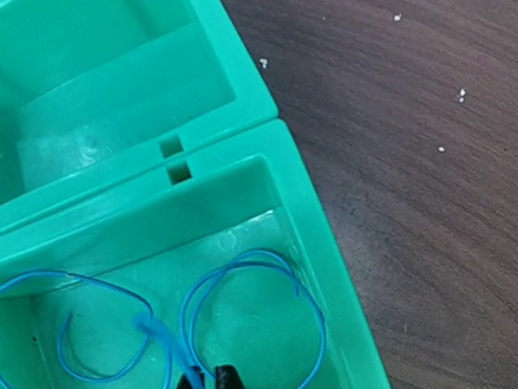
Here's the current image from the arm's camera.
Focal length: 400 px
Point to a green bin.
(92, 31)

